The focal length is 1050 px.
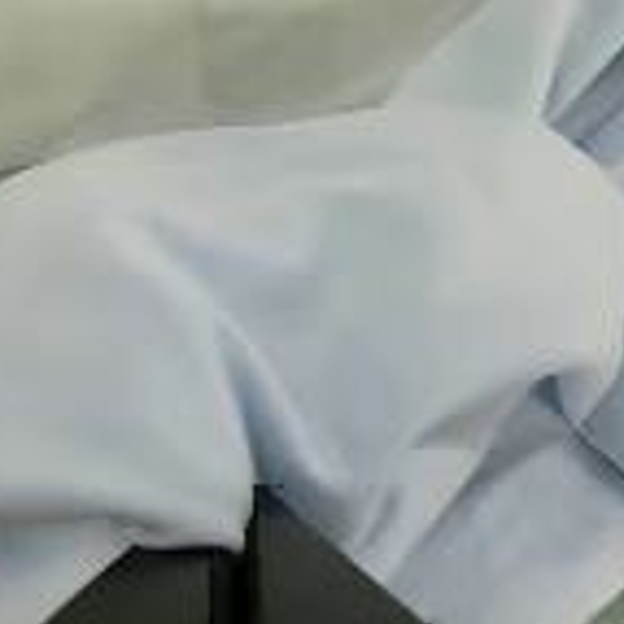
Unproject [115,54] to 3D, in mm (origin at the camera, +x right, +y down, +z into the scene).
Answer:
(-50, -65, 265)

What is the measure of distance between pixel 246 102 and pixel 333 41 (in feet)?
0.101

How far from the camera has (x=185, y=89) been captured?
0.896ft

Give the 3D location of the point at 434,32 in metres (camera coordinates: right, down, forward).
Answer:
(0.034, -0.079, 0.302)

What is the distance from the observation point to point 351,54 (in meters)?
0.292

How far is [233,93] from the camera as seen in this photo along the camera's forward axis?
0.279m

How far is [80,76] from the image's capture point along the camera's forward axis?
262mm

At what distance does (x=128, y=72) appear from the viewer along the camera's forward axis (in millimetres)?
267

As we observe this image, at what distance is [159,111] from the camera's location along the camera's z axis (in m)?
0.271

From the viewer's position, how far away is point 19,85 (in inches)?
10.08

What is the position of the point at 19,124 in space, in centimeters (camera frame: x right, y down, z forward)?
(-7.2, -4.6, 25.6)

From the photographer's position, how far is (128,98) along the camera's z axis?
0.267 metres

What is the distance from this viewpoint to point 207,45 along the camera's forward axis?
0.902ft
